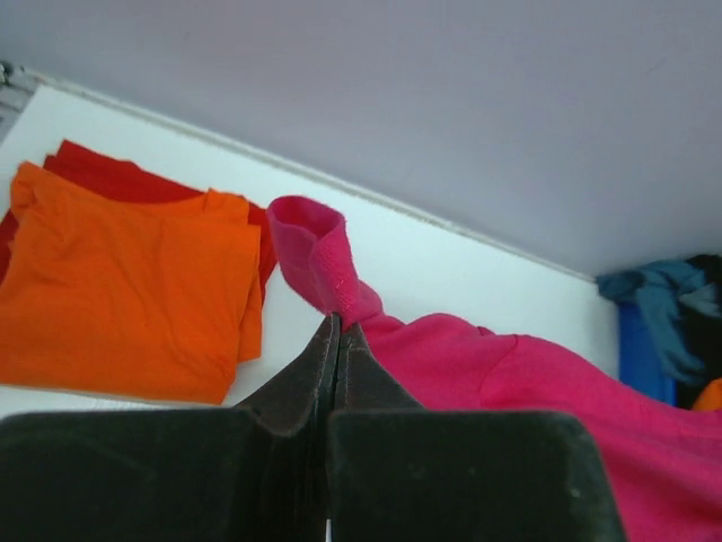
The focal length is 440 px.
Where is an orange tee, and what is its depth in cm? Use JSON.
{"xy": [126, 298], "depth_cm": 41.4}
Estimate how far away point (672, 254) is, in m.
0.69
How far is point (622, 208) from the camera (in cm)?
61.0
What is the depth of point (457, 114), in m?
0.51
